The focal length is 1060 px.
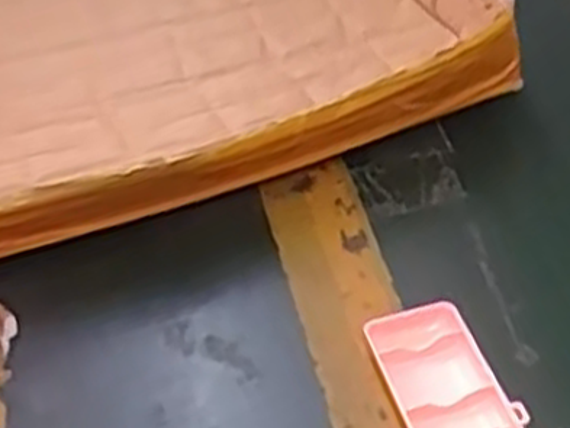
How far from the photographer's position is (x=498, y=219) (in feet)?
1.825

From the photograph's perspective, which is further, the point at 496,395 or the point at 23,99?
the point at 23,99

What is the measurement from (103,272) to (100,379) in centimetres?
7.1

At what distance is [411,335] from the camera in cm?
48.4

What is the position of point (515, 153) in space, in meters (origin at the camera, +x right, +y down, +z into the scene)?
(0.128, -0.034, 0.581)

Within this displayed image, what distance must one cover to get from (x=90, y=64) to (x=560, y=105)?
0.908 ft

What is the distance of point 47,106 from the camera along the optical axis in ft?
1.999

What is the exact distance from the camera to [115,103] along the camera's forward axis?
2.035ft

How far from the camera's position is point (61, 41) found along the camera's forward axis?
0.660 meters

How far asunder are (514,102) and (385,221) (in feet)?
0.378

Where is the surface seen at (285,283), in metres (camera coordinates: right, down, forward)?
(0.000, 0.034, 0.522)

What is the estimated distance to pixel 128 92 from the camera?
2.049 ft

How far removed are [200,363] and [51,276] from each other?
0.318 ft

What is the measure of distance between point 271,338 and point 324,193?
4.05 inches

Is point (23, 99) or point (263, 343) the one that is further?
point (23, 99)

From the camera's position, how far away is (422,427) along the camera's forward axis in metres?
0.445

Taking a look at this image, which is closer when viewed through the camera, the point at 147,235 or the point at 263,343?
the point at 263,343

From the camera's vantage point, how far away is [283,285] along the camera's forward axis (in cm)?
52.3

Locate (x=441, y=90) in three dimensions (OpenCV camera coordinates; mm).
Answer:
(85, -67, 572)

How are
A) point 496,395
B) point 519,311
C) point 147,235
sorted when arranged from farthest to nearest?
point 147,235 > point 519,311 > point 496,395

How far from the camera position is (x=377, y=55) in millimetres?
655

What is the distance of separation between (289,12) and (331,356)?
280mm

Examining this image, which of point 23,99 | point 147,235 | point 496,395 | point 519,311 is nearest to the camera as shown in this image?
point 496,395
